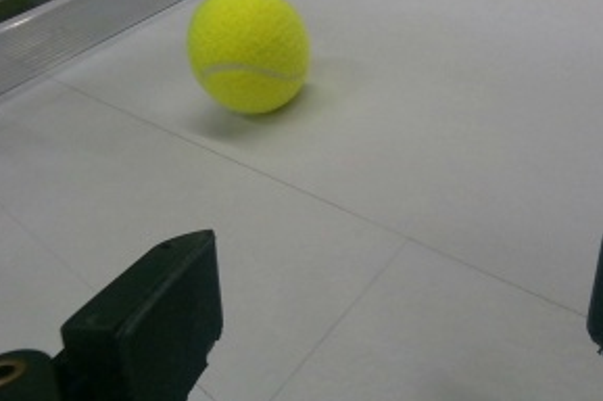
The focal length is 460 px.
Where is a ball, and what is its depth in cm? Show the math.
Position in the image: (247, 49)
Opposite edges: (188, 49), (309, 49)
Apparent size = 309 - 188 = 121 px
Actual size ≈ 6.4 cm
Distance from the camera = focal length * actual size / apparent size = 460 * 6.4 / 121 = 24.3 cm
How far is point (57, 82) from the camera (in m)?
0.355
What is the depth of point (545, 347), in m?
0.147
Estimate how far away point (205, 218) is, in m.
0.217
